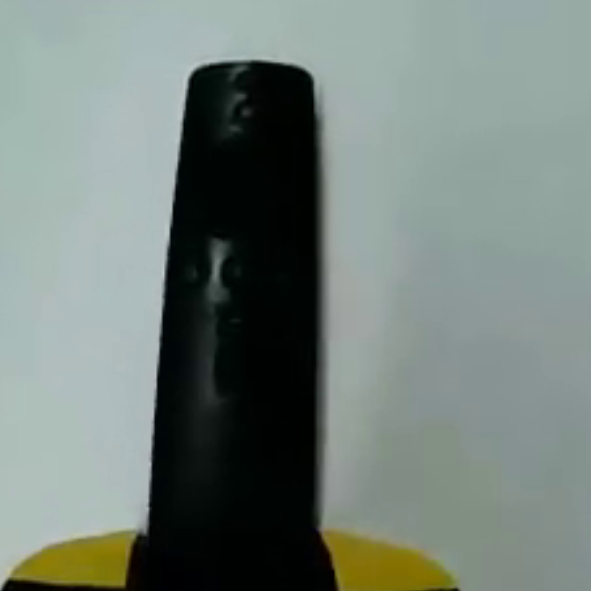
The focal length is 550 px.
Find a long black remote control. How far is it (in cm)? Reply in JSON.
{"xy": [228, 553], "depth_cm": 10.5}
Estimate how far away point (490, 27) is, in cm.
17.6
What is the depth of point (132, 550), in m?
0.091
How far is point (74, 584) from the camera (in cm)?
7.8
